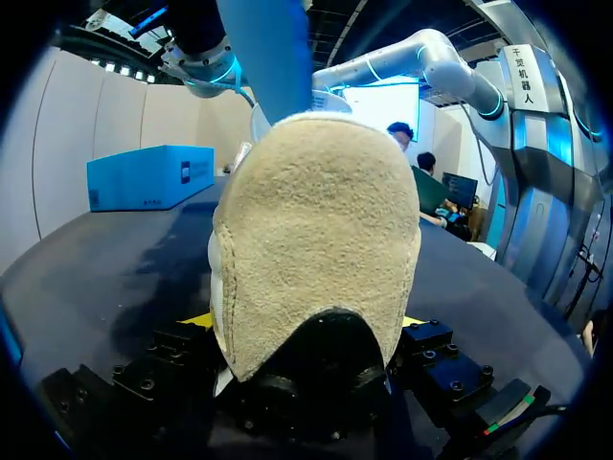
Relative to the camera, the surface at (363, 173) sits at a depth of 52 millimeters.
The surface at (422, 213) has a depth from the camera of 1089 millimeters.
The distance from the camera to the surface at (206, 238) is 259 millimeters.
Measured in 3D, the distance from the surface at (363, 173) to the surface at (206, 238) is 258 millimeters.
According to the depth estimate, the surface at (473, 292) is 176 millimeters from the camera.
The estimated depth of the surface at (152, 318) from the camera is 113 millimeters.
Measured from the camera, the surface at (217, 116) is 2114 millimeters away.
